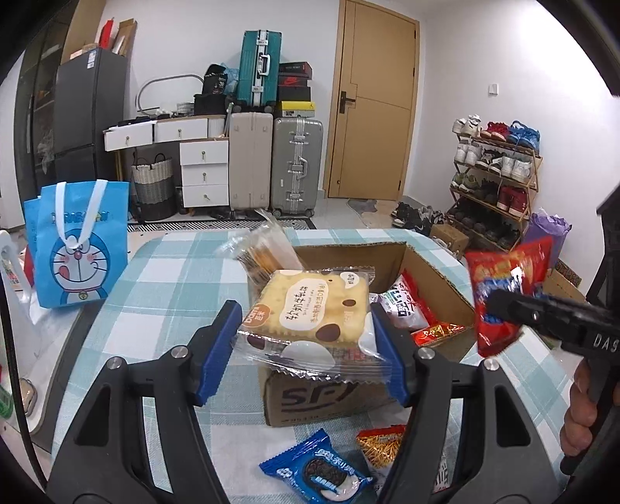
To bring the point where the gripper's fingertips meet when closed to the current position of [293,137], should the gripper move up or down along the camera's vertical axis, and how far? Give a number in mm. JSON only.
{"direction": "up", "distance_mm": 799}

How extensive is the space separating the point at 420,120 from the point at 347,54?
1.172 m

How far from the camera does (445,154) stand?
80.47 inches

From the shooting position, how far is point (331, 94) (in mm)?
2053

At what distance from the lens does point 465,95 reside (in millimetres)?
1573

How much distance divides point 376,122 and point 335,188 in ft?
2.936

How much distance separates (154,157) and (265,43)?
1.427 metres

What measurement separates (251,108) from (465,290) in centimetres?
170.7

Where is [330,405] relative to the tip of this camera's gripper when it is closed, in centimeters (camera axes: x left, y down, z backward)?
(-2.2, 9.1, -2.3)

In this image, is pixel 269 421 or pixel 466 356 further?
pixel 466 356

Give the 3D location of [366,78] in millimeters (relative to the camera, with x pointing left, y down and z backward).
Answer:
(-681, -1754, -2041)

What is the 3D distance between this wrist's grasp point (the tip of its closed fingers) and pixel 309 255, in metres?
0.134

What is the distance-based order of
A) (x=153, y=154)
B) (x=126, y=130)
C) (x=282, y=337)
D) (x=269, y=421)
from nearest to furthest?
(x=282, y=337), (x=269, y=421), (x=126, y=130), (x=153, y=154)

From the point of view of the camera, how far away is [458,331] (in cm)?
15.4

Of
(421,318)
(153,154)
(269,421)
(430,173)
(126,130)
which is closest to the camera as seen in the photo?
(269,421)

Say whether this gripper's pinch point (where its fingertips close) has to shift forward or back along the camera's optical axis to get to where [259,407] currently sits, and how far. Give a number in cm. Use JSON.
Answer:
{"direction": "forward", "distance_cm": 5.6}

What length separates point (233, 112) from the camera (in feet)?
4.903

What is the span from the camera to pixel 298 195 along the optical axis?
1830 millimetres

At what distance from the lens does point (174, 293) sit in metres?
0.317

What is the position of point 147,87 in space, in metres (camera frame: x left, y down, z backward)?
(1.413, -1.405, -1.466)

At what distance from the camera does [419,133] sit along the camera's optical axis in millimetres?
2427

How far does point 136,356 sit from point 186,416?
0.804 feet

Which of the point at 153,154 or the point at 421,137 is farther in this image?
the point at 421,137

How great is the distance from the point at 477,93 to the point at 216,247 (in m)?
2.445

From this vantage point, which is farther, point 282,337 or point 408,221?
point 408,221

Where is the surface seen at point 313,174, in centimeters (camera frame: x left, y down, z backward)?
(-8.2, -52.6, -178.8)

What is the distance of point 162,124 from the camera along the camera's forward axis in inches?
52.31
